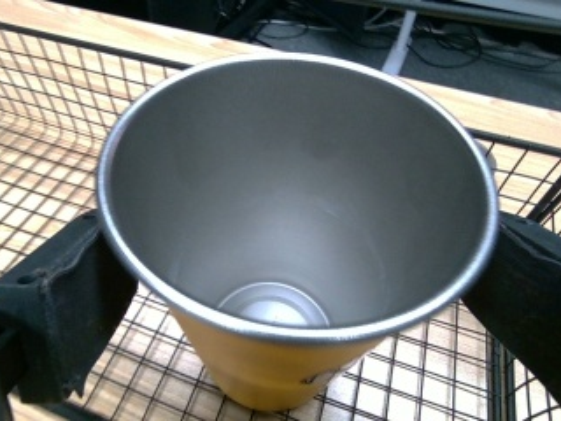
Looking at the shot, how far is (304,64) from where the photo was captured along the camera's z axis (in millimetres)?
107

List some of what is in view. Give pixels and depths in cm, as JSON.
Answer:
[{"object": "steel cup", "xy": [297, 211], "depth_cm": 14.0}]

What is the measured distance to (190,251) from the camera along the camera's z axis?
126 millimetres

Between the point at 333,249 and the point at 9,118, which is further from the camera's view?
the point at 9,118

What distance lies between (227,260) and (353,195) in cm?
5.5

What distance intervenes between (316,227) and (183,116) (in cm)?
6.4

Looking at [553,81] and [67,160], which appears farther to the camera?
[553,81]

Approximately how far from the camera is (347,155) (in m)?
0.12

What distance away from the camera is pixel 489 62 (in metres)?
1.60

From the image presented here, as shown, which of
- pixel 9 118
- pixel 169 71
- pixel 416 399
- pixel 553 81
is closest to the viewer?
pixel 416 399

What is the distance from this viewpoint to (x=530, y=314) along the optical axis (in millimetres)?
71

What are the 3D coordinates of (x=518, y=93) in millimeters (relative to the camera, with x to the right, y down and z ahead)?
(890, -438, 1461)

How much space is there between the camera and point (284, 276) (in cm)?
15.9

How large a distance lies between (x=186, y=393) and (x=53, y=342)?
111 mm

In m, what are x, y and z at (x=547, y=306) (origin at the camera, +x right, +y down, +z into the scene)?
(0.046, 0.017, 0.068)

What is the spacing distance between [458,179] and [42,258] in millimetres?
88

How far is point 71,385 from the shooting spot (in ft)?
0.21

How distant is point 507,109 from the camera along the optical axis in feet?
0.99
